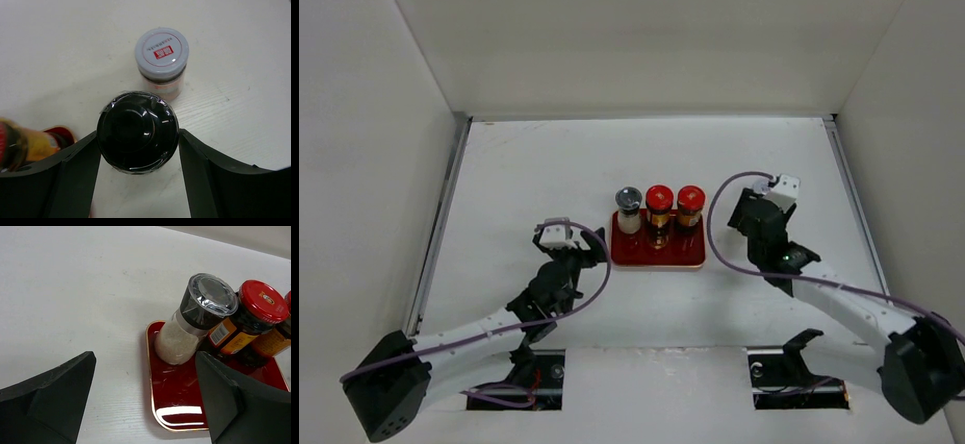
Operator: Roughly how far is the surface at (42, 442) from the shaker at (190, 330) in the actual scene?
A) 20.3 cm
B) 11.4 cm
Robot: A)
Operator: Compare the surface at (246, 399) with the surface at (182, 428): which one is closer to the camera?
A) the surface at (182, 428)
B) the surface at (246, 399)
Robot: B)
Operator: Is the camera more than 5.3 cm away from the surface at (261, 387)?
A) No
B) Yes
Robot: B)
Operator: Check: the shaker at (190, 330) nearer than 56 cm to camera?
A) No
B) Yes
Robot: B)
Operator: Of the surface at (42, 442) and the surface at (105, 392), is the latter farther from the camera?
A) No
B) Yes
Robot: B)
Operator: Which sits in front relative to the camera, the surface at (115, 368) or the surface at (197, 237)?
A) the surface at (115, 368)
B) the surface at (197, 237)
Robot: A)
